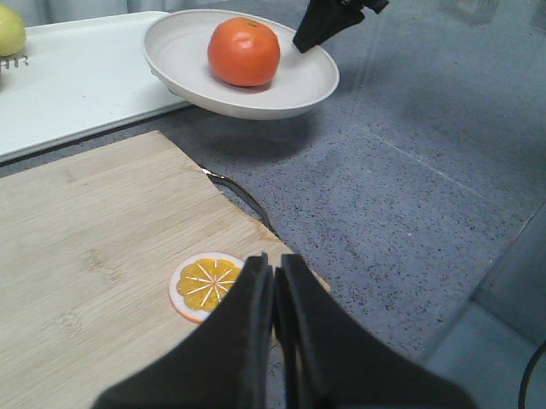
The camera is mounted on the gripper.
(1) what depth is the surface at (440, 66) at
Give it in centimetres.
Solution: 67.8 centimetres from the camera.
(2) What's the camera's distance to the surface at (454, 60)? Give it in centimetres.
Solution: I'd say 70.1 centimetres.
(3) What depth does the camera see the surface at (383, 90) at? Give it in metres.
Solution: Maybe 0.587 metres.
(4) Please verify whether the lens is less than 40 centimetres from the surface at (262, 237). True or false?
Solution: True.
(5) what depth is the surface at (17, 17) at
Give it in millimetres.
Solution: Approximately 500 millimetres.
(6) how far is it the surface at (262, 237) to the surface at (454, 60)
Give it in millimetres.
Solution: Somewhere around 545 millimetres.
